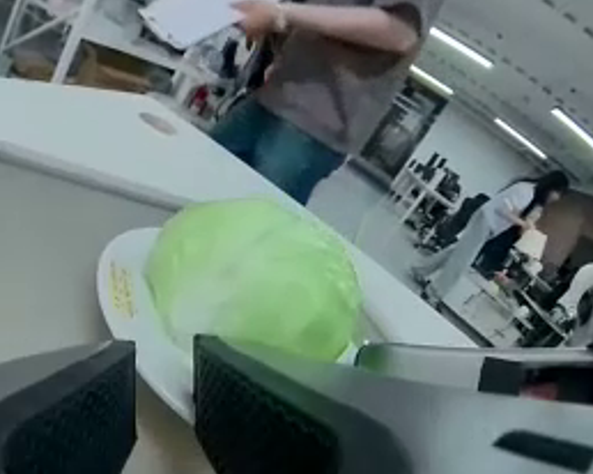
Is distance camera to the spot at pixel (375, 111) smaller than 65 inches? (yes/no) Yes
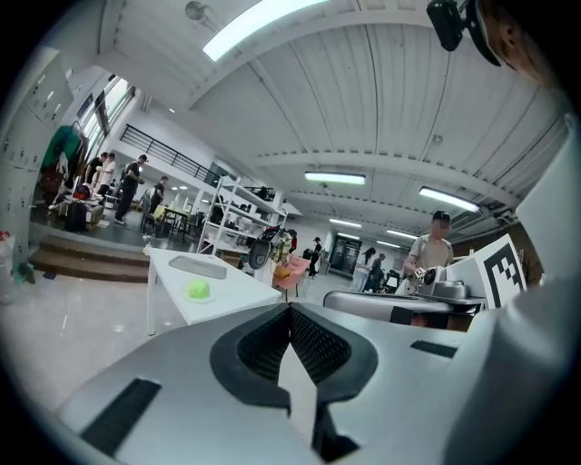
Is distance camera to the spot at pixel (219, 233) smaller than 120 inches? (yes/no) Yes
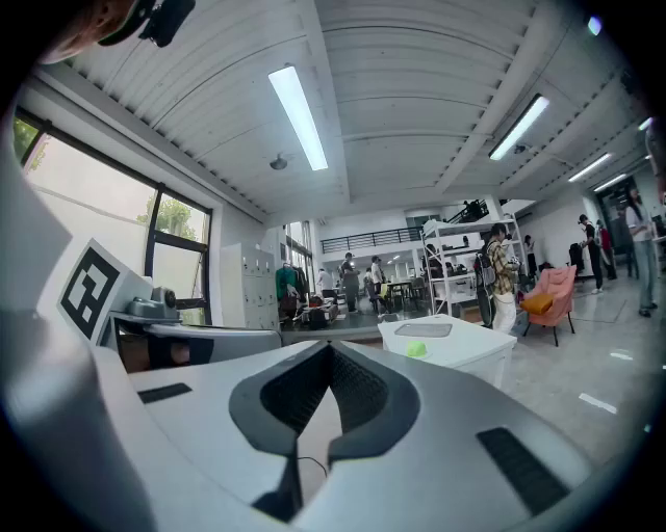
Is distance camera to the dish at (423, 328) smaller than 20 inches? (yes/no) No
